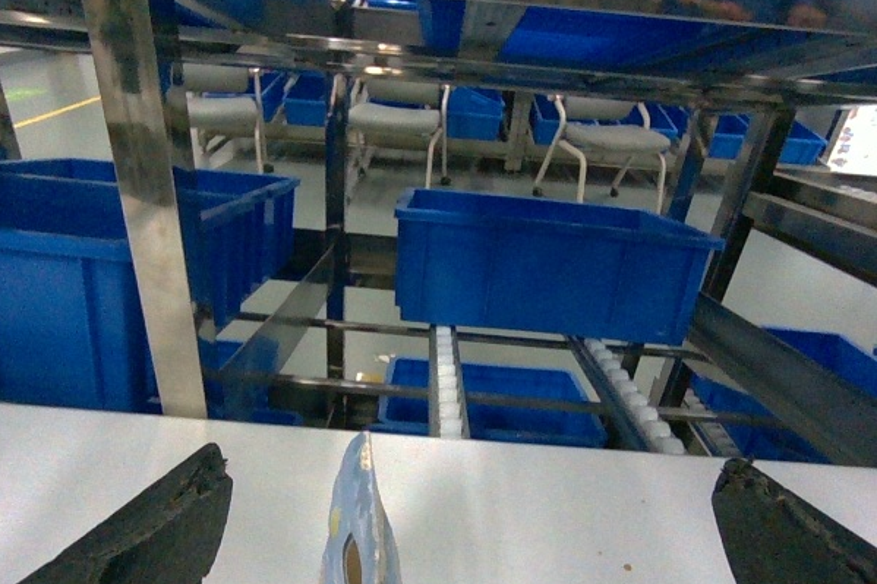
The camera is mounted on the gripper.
1. how far do the fingers have to go forward to get to the bag at (359, 583)
approx. 0.058 metres
2. Does pointing the jaws straight at the bag at (359, 583) require an upward or a downward shift in the gripper camera image?
down
3. Is the bag at (359, 583) to the gripper's left or to its right?
left
